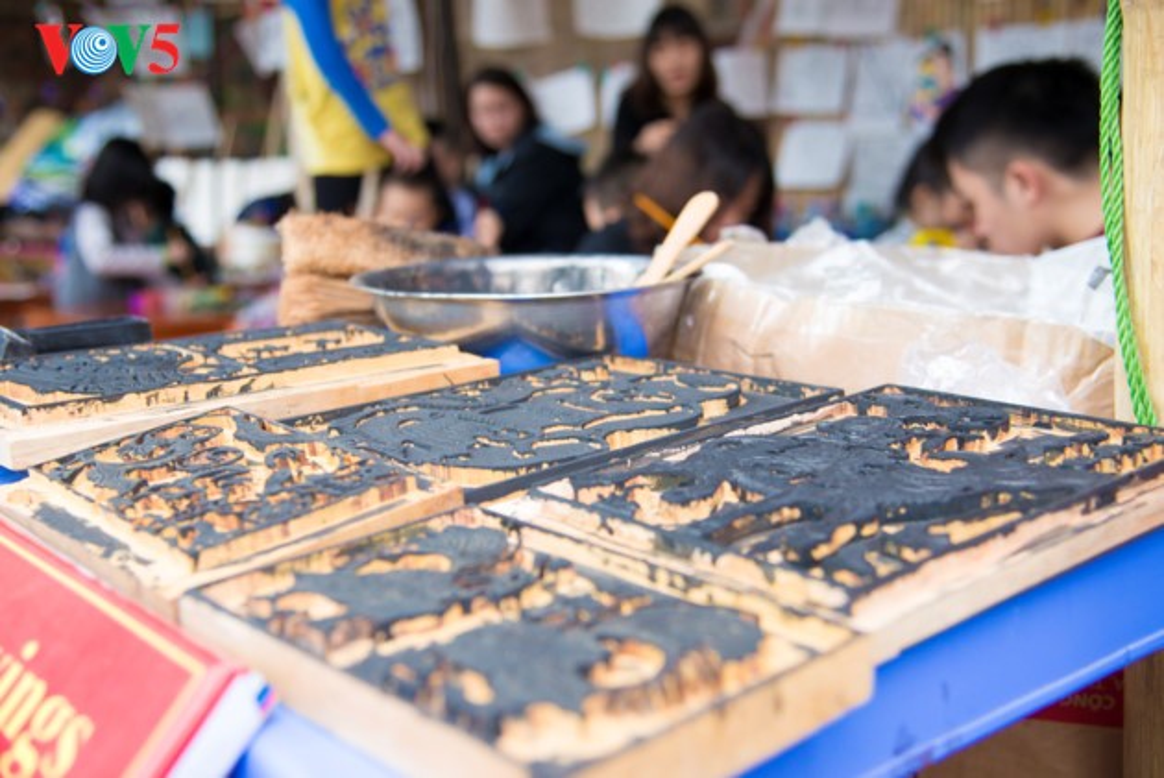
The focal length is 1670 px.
**Question:** Length of the straight line joining the wooden stick located at [680, 237] and the wooden printing block located at [555, 416]?
**Answer:** 0.286 metres

**Question:** Which has the larger distance to the camera, the wooden stick located at [680, 237] or the wooden printing block located at [555, 416]?
**Answer:** the wooden stick

**Question:** Length of the straight line joining the spot at pixel [712, 313] and the stainless steel bowl located at [529, 303]?
**Answer:** 0.217 metres

**Question:** how far away is the stainless steel bowl located at [529, 303] from the camera in this shot
**Answer:** 1.329 metres

**Question:** Depth reading at the spot at pixel [712, 313]?
**Answer:** 1.478 metres

**Question:** From the camera's point of view, is the spot at pixel [978, 642] more than 0.6 metres away?
**Answer:** yes

**Question:** Looking at this photo, what's the depth of the spot at pixel [847, 655]?
**Answer:** 0.868 metres

